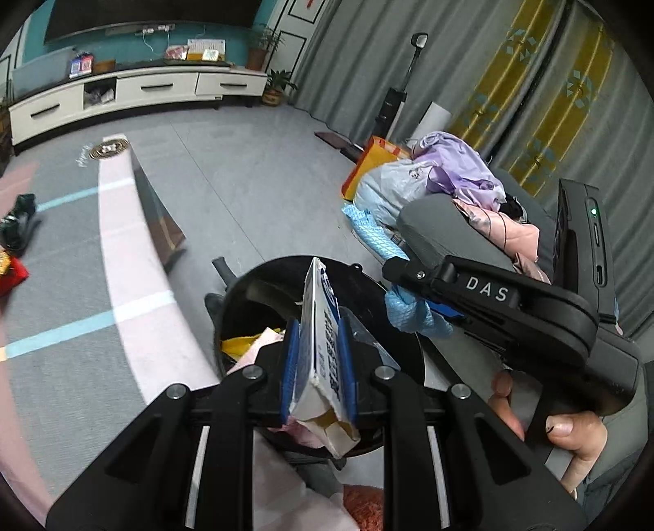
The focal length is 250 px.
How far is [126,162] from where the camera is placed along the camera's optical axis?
0.286 m

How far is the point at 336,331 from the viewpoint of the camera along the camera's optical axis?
0.111 m

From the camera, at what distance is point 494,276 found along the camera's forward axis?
0.285ft

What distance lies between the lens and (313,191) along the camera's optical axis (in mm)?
1213

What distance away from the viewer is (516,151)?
1.104m

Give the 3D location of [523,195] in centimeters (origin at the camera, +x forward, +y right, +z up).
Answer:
(93.6, 105.1, 35.1)

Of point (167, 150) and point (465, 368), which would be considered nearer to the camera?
point (465, 368)

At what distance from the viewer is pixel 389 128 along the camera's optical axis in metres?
1.516

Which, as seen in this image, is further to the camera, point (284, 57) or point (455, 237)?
point (284, 57)

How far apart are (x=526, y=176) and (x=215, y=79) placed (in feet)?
7.316

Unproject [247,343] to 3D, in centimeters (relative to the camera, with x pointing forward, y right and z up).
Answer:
(26.5, -7.9, -9.0)

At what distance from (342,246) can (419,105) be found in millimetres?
1338

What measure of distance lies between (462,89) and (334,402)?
6.344ft

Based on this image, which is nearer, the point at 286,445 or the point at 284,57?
the point at 286,445

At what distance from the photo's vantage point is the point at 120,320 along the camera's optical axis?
0.541 ft

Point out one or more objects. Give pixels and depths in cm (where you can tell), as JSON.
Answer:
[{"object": "round black trash bin", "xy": [245, 286], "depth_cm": 24.1}, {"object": "dark bag", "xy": [19, 221]}, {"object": "white TV cabinet", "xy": [135, 92], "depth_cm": 100.6}, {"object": "blue cloth", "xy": [413, 315], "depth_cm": 15.5}, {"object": "red wrapper", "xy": [10, 272]}, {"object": "striped floor mat", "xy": [82, 286]}]

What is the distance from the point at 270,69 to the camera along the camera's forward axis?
1.784 meters

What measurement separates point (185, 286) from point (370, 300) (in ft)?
1.807
